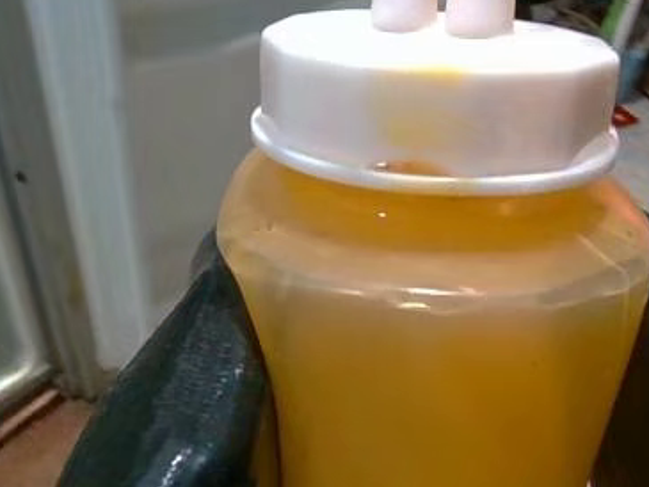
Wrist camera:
What's the distance from my viewpoint to the orange squeeze bottle at x=436, y=311? Roughly is fine. -> 6 centimetres
The spot at x=194, y=295 — depth? Roughly is fine. -> 7 centimetres
The spot at x=548, y=240 — depth? Roughly is fine. -> 6 centimetres
Could you estimate how far the spot at x=303, y=479 is from the camera? Roughly is fine. -> 7 centimetres
What's the camera depth reading for the spot at x=20, y=310? Roughly is fine. -> 70 centimetres
what is distance of the spot at x=148, y=214 to the camera
Roughly is fine. -> 57 centimetres
